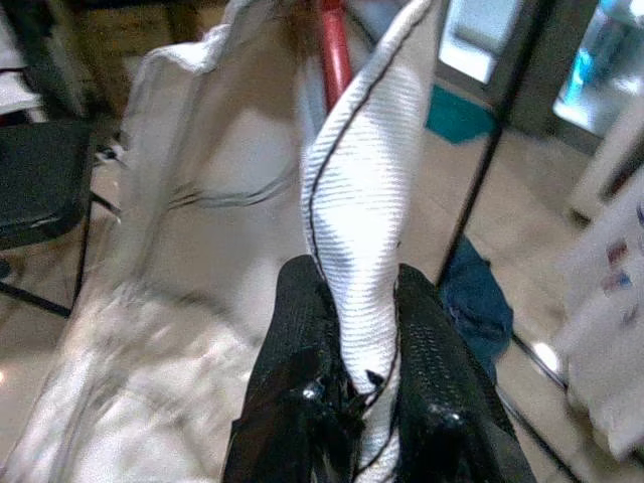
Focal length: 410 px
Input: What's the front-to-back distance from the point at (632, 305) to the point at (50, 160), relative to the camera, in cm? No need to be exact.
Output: 20
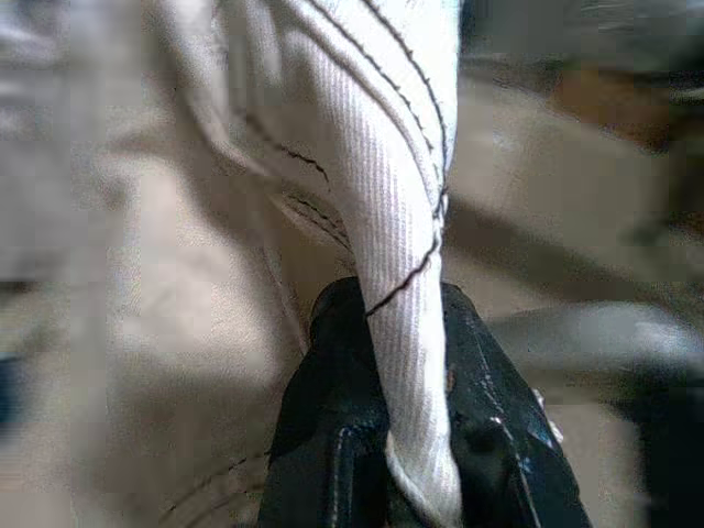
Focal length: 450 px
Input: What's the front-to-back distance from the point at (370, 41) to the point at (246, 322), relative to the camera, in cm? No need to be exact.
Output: 4
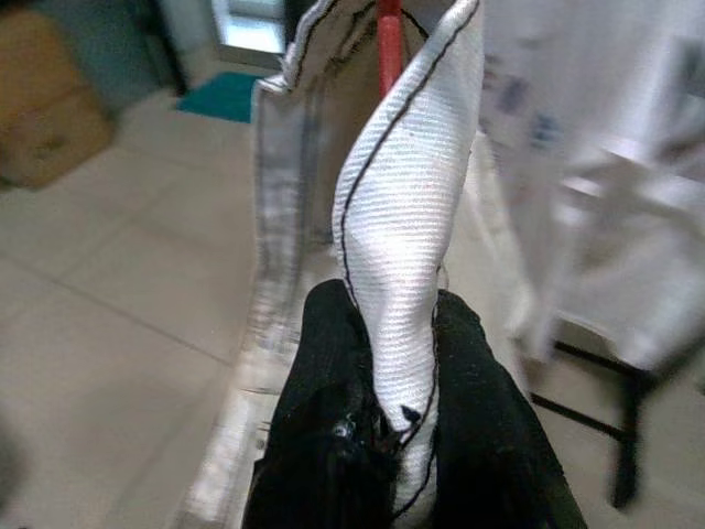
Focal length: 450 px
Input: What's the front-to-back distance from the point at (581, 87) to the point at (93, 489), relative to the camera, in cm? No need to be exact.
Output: 37
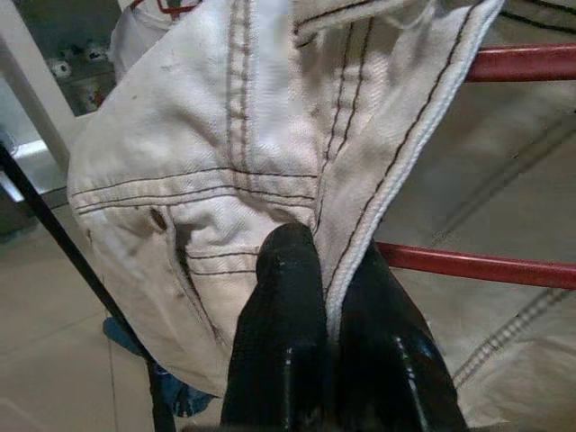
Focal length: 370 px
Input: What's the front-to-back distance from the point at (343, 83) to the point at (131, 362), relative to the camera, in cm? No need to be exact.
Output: 87
